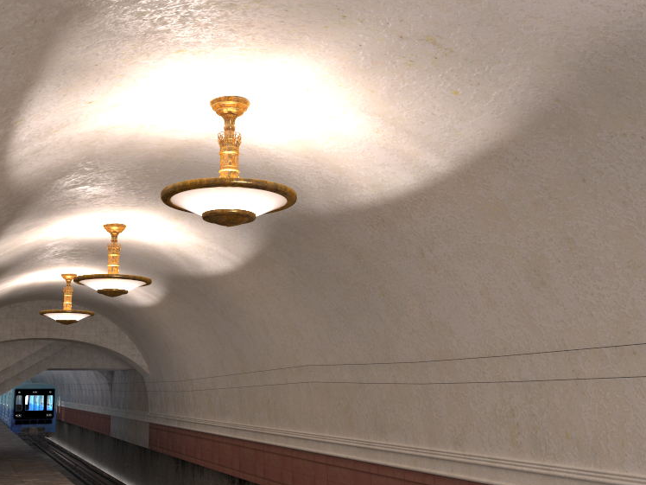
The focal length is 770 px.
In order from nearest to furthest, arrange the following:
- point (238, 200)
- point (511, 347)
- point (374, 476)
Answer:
point (238, 200) < point (511, 347) < point (374, 476)

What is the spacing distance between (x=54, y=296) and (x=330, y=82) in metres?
14.3

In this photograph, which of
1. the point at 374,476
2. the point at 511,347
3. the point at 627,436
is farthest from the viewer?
the point at 374,476

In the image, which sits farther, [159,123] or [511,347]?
[511,347]

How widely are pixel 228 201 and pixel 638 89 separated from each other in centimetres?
269

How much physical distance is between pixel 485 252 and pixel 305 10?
9.53 feet

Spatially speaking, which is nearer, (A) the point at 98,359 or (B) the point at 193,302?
(B) the point at 193,302

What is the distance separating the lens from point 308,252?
345 inches

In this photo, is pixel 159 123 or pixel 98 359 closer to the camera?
pixel 159 123

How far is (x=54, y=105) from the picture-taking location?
476 centimetres

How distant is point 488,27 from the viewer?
14.5ft

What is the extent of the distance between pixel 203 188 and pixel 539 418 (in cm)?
355

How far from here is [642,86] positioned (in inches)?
172

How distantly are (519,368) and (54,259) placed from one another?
8355mm

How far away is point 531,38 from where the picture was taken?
440 centimetres

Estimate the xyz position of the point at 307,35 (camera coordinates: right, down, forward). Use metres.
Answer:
(-0.10, -1.27, 4.74)

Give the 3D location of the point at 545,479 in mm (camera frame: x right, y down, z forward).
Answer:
(1879, 2004, 6552)

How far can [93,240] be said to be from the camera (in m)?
11.1

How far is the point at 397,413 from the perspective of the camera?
8716mm

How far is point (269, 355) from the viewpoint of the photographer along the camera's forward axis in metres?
11.8

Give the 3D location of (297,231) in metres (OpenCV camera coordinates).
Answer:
(-0.28, -0.12, 8.48)

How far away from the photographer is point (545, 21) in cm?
424

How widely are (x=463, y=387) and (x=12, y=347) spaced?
1464 centimetres
